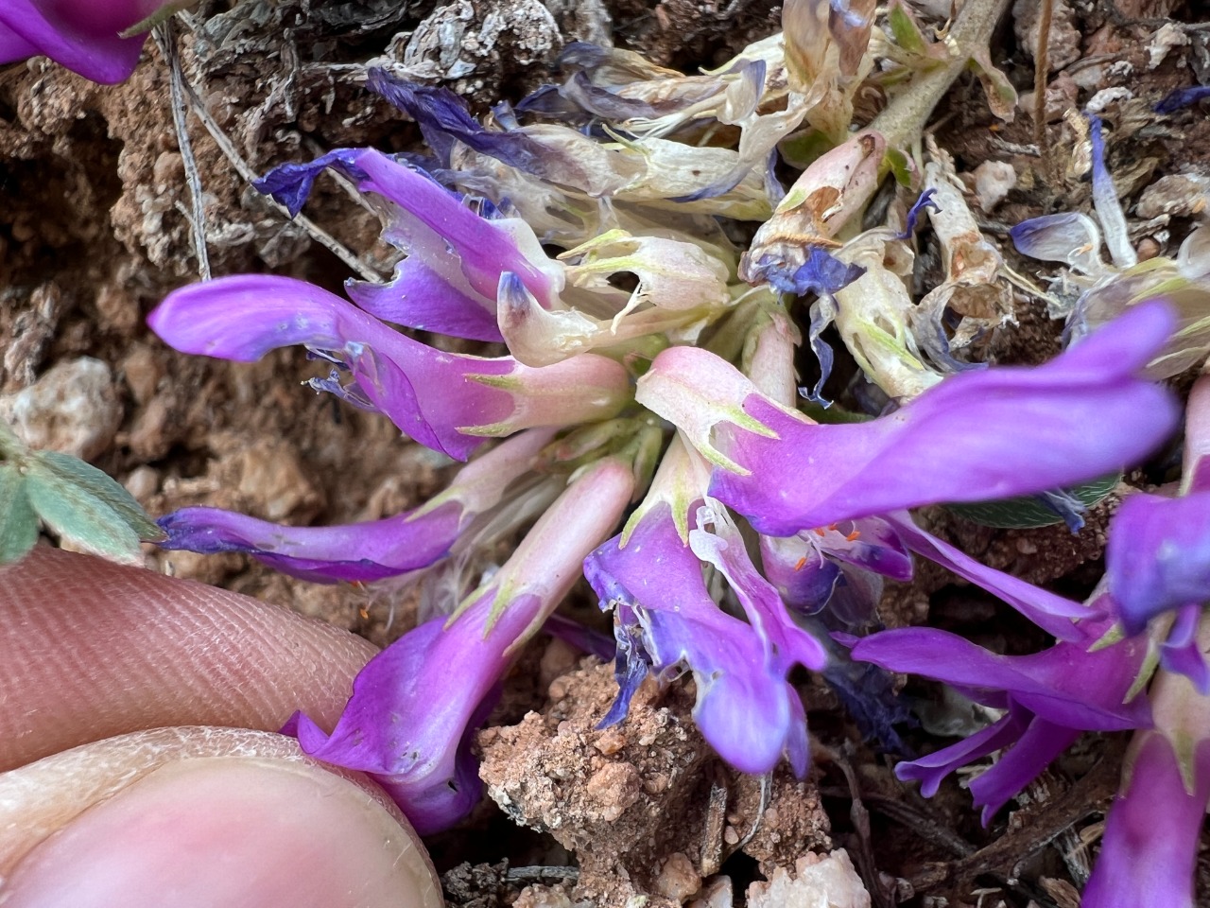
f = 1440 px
The object referred to as the purple flower seen at [924, 431] is roughly 2.2cm long.
